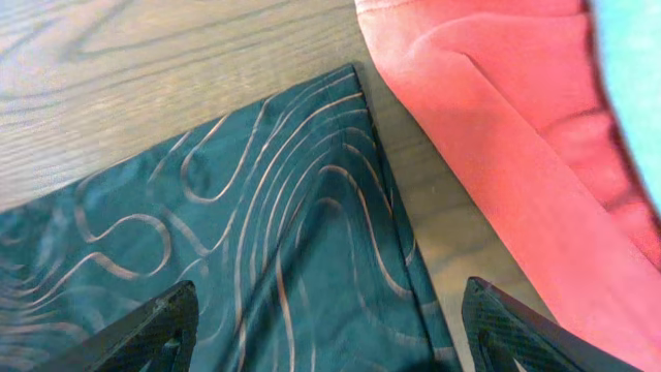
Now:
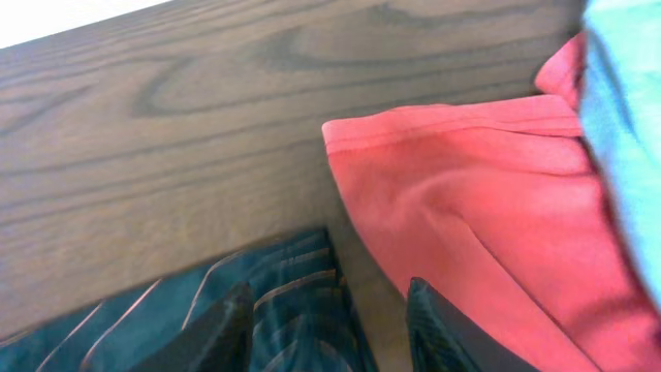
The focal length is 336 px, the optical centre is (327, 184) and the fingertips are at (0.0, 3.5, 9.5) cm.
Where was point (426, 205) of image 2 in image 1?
[433, 46]
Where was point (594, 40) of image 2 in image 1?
out of view
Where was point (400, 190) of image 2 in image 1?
[413, 37]
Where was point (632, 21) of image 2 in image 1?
out of view
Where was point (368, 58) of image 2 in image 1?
out of view
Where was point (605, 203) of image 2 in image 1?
[588, 34]
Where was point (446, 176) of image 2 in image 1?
[452, 23]
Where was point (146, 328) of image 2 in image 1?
[223, 143]
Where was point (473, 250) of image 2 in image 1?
[471, 76]
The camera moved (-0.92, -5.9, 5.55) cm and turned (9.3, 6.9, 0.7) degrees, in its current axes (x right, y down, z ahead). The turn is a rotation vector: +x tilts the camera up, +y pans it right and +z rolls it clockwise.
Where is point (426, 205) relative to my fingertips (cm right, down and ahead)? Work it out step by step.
Same point in image 1: (433, 46)
Lens distortion: small
Without the rotation = (433, 46) rotated by (-9.3, -6.9, -0.7) degrees = (385, 108)
Disparity in y = 108 - 205 = -97 px
Pixels from centre = 108 - 184 = -76 px
Depth = (focal length × move down - pixels from centre × move ahead) / disparity = (336 × (-5.9) - (-76) × 5.55) / (-97) = (-1982.4 - (-421.8)) / (-97) = -1560.6 / (-97) = 16.1 cm
Right of the camera = (x - centre x) × depth / focal length = (426 - 327) × 16.1 / 336 = 4.7 cm
Down from the camera = (y - centre y) × depth / focal length = (205 - 184) × 16.1 / 336 = 1.0 cm
From the fingertips = (right, down, depth) - fingertips = (4.7, 1.0, 16.1) - (0.0, 3.5, 9.5) = (4.7, -2.5, 6.6) cm
If I closed now, would that point be between the fingertips? no
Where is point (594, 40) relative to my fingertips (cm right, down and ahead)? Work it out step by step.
Same point in image 1: out of view, so can't triangulate
Depth ≈ 16.2 cm
Right of the camera = (x - centre x) × depth / focal length = (594 - 327) × 16.2 / 336 = 12.9 cm
Down from the camera = (y - centre y) × depth / focal length = (40 - 184) × 16.2 / 336 = -6.9 cm
From the fingertips = (right, down, depth) - fingertips = (12.9, -6.9, 16.2) - (0.0, 3.5, 9.5) = (12.9, -10.4, 6.7) cm
If I closed now, would that point be between the fingertips? no
